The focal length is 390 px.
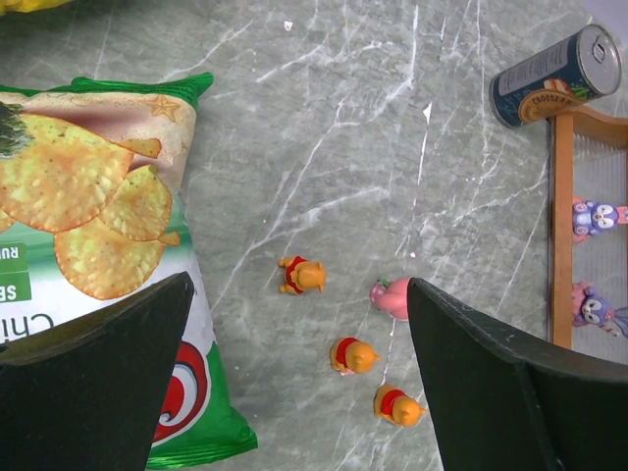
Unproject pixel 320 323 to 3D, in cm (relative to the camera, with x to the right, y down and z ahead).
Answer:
(0.7, 7.8, 35.3)

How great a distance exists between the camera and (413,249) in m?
0.40

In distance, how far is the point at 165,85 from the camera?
0.807ft

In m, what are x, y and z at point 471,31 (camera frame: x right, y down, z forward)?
(0.196, -0.254, 0.468)

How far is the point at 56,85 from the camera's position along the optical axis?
10.89 inches

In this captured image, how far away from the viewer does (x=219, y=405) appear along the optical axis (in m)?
0.24

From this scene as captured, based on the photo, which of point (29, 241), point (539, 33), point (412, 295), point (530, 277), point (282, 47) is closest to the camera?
point (412, 295)

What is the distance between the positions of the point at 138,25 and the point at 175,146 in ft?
0.47

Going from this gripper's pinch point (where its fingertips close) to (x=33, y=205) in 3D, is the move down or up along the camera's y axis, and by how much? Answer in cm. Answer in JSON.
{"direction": "up", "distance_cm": 3.4}

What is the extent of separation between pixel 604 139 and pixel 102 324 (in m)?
0.68

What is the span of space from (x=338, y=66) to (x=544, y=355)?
36.5 centimetres

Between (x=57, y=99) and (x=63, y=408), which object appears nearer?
(x=63, y=408)

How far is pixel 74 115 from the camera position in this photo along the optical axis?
20.8 centimetres

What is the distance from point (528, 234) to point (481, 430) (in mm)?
468

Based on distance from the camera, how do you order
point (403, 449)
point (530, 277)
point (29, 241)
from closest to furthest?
point (29, 241)
point (403, 449)
point (530, 277)

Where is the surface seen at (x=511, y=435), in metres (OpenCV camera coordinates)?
(0.037, 0.037, 0.071)

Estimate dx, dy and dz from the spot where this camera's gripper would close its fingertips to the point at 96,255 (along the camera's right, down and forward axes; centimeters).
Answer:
(-10.9, -0.8, 5.3)

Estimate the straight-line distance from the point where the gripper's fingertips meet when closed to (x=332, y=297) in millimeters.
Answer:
216

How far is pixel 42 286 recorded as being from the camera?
195 mm

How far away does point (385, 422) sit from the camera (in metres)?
0.38

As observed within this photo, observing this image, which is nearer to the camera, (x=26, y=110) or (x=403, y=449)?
(x=26, y=110)

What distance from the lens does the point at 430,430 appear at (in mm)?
397

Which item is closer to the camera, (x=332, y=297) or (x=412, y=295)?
(x=412, y=295)

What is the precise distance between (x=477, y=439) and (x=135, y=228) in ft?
0.63

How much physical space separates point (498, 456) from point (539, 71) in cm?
45.5

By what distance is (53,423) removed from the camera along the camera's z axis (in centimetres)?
7.2

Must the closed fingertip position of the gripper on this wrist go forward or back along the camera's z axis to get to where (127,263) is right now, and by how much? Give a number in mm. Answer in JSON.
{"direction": "forward", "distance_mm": 59}
